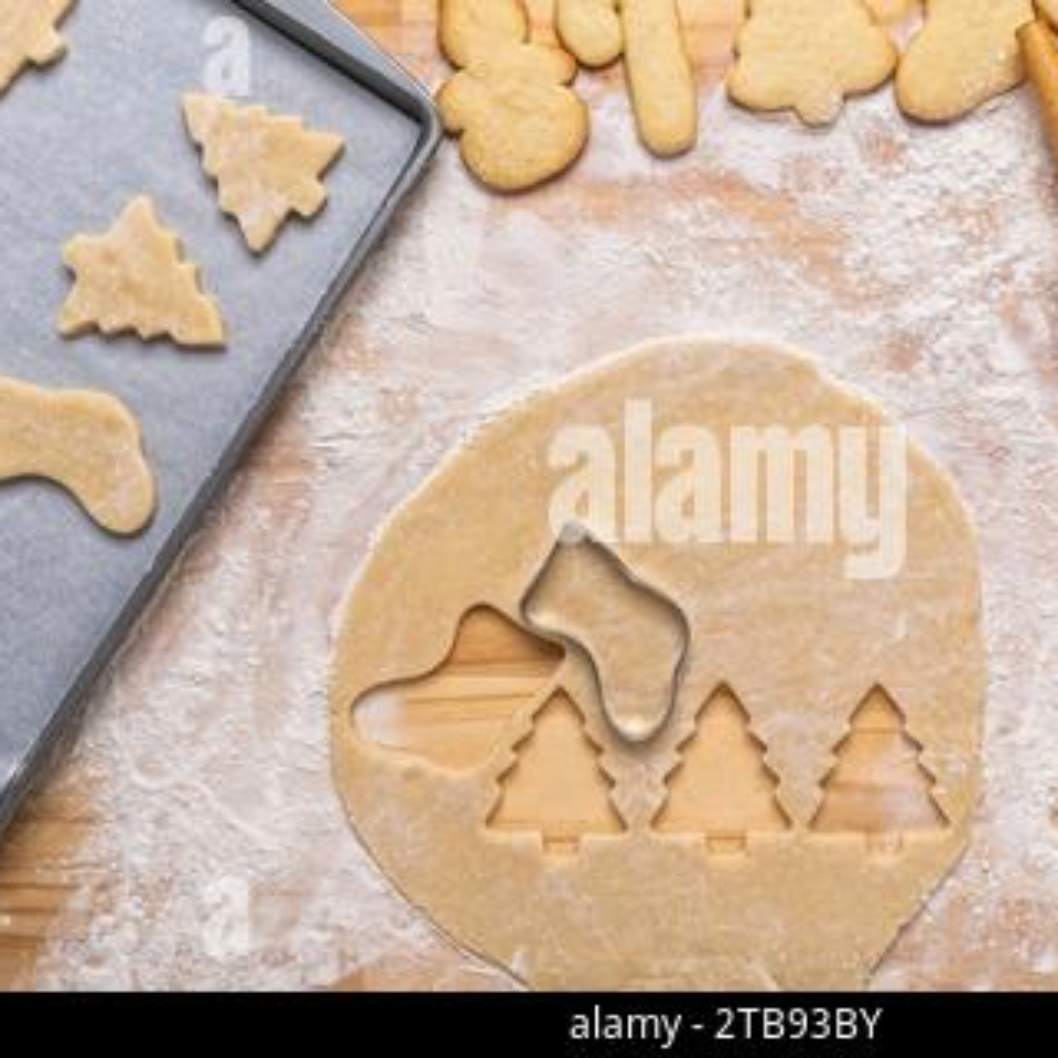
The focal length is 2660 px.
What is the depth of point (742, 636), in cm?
115.0
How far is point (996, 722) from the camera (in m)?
1.160
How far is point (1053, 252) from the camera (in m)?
1.163
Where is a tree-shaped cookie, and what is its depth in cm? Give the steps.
Pixel: (137, 285)
Endpoints: (67, 246), (223, 328)
Span in the image = sqrt((223 - 67)^2 + (328 - 246)^2) = 176 px
Actual span ≈ 7.5 cm
Distance = focal length * actual span / span in the image = 2660 * 7.5 / 176 = 113.4 cm
